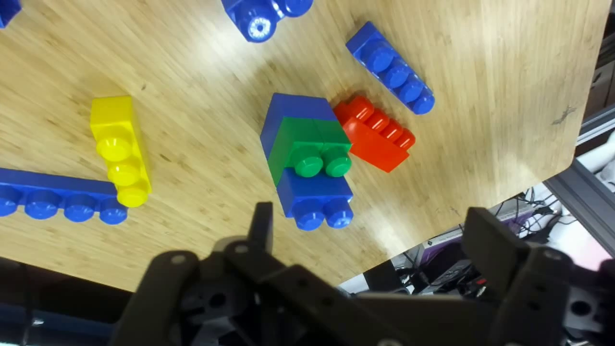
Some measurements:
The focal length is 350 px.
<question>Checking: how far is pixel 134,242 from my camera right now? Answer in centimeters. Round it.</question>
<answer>about 48 cm</answer>
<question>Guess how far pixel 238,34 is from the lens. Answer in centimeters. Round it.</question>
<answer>about 31 cm</answer>
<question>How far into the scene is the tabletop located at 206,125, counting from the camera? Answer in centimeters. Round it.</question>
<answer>about 37 cm</answer>
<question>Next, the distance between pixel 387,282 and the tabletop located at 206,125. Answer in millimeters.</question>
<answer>about 732 mm</answer>
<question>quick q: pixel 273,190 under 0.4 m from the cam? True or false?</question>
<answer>false</answer>
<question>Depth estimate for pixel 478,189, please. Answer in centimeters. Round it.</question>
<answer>about 66 cm</answer>
